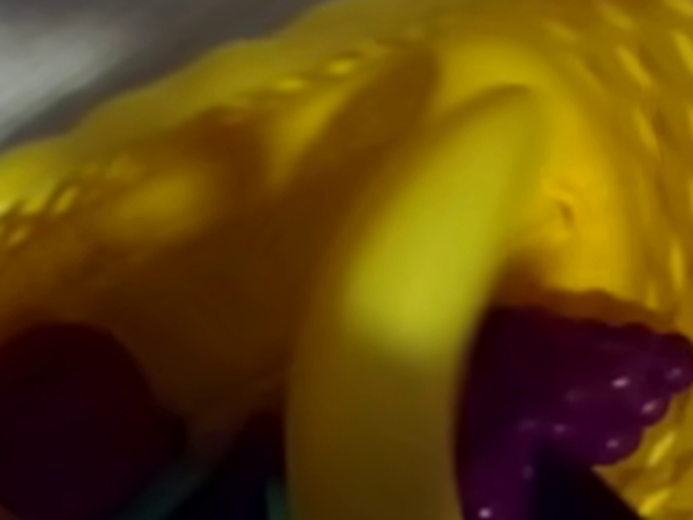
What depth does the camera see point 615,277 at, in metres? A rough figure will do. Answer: Approx. 0.23 m.
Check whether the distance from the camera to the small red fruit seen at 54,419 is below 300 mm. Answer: Yes.
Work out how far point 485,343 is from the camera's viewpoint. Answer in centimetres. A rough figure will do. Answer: Approx. 20 cm.
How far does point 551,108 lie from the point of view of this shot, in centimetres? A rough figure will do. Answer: Approx. 22 cm.
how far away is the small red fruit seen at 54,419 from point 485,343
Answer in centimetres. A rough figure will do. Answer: Approx. 11 cm.
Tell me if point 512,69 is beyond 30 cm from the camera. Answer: No.
